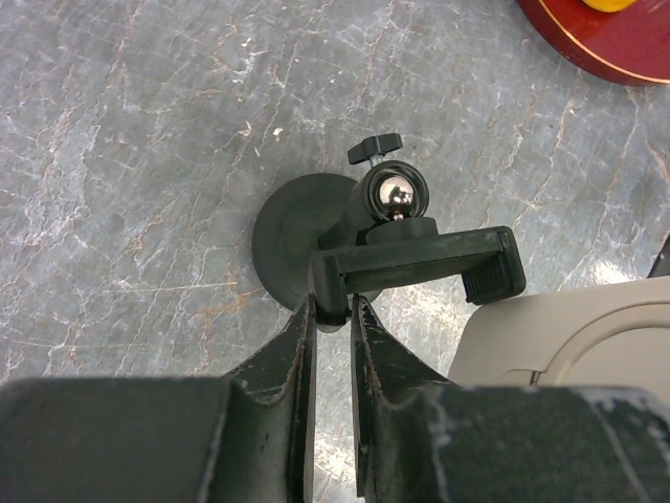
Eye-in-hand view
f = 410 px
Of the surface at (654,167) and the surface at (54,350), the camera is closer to the surface at (54,350).
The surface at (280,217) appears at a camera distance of 316mm.
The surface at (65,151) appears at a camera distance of 292mm.
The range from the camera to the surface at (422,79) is 355mm.
